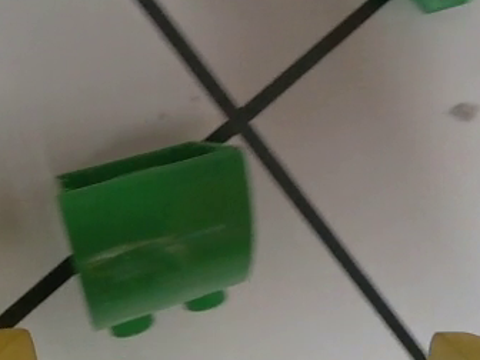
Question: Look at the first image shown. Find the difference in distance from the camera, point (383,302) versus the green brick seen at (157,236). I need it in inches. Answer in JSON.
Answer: {"value_in": 2}

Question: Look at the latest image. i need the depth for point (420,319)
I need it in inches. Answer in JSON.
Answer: {"value_in": 6}

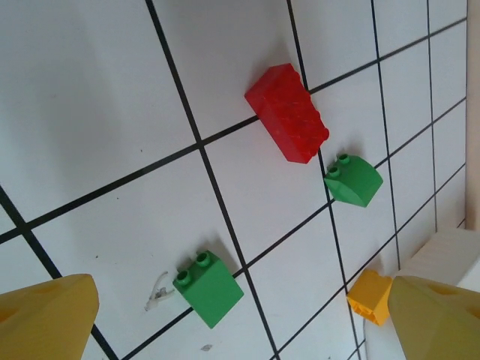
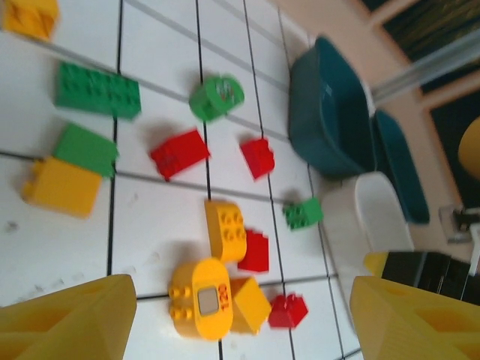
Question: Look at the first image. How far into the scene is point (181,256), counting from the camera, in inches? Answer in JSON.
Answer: {"value_in": 4}

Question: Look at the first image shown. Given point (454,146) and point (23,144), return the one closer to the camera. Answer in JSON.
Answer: {"value": "point (23,144)"}

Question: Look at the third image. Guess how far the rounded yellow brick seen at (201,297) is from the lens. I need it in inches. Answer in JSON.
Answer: {"value_in": 9}

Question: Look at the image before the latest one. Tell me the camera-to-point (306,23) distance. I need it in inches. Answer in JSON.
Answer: {"value_in": 9}

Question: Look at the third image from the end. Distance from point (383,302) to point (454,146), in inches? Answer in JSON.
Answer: {"value_in": 2}

